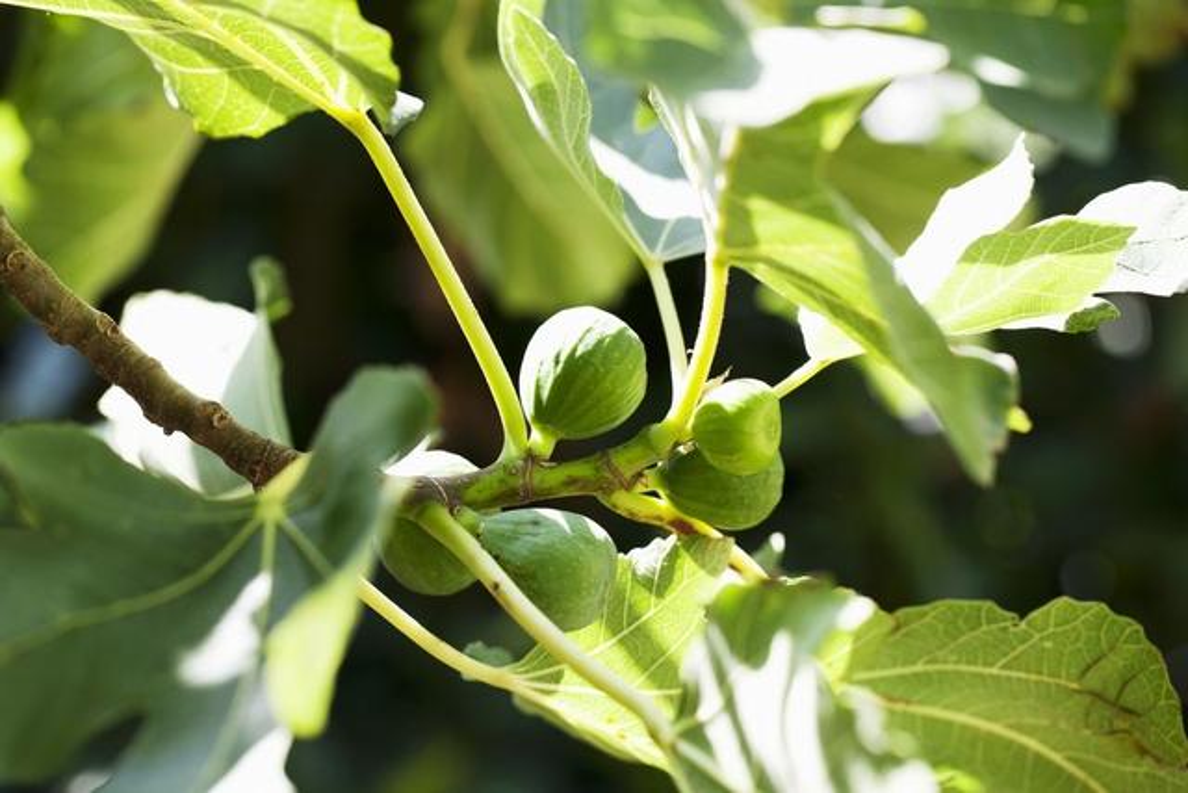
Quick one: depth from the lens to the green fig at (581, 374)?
69.0cm

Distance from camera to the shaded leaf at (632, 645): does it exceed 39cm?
yes

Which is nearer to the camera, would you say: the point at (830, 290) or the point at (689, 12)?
the point at (689, 12)

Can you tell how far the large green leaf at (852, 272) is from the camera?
62.3cm

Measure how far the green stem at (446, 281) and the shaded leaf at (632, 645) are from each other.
10.7cm

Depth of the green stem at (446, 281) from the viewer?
70.6cm

